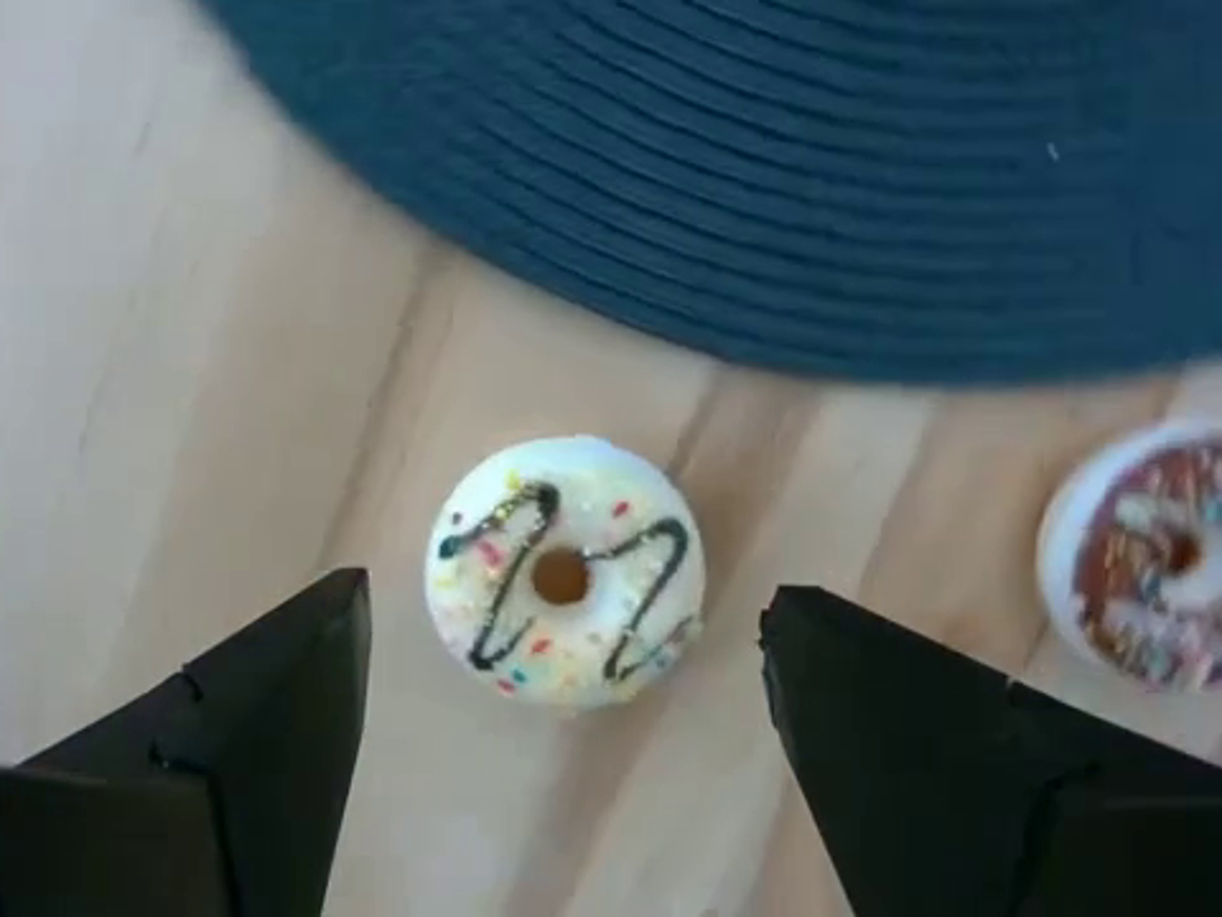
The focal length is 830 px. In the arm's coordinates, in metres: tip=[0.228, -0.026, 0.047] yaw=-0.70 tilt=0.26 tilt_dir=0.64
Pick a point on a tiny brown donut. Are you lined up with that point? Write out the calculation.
Tiny brown donut: pixel (1182, 554)
Where the gripper would land: (549, 561)
Error right in the image ~ 0.117 m
Error up in the image ~ -0.001 m
Image right, in the arm's axes = (cos(yaw), sin(yaw)) = (cos(-0.70), sin(-0.70)) = (0.765, -0.644)
Image up, in the arm's axes = (-sin(yaw), cos(yaw)) = (0.644, 0.765)
Move = error right * image right + error up * image up = 0.117 * (0.765, -0.644) + (-0.001) * (0.644, 0.765) = (0.089, -0.076) m
Goal = tip + move = (0.228, -0.026) + (0.089, -0.076) = (0.317, -0.102) m
Distance to move = sqrt(0.089**2 + (-0.076)**2) = 0.117 m
Lined up (within 0.02 m)? 0.117 >= 0.02, so no
